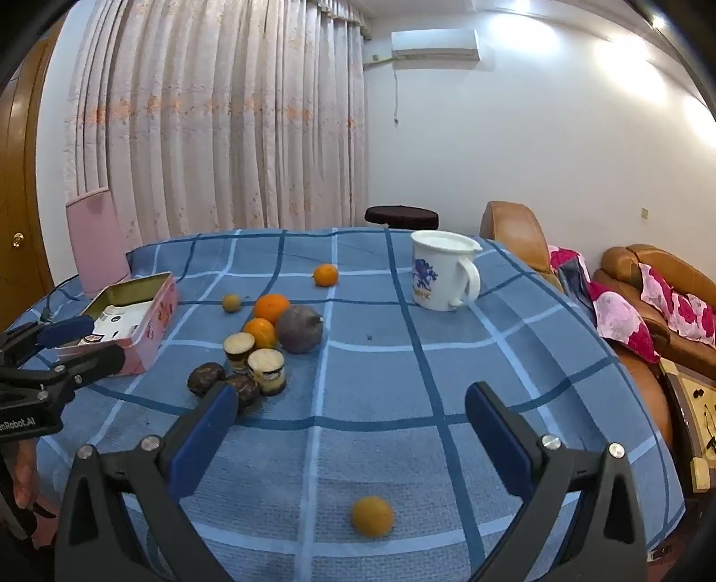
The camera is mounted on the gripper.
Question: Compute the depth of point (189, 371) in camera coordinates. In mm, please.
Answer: The depth is 254 mm.

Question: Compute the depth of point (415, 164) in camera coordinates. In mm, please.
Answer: The depth is 2310 mm.

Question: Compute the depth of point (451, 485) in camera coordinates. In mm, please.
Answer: The depth is 154 mm.

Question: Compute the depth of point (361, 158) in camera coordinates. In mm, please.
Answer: The depth is 2335 mm.

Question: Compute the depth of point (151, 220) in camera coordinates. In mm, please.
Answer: The depth is 989 mm.

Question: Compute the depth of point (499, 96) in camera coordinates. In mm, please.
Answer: The depth is 1610 mm.

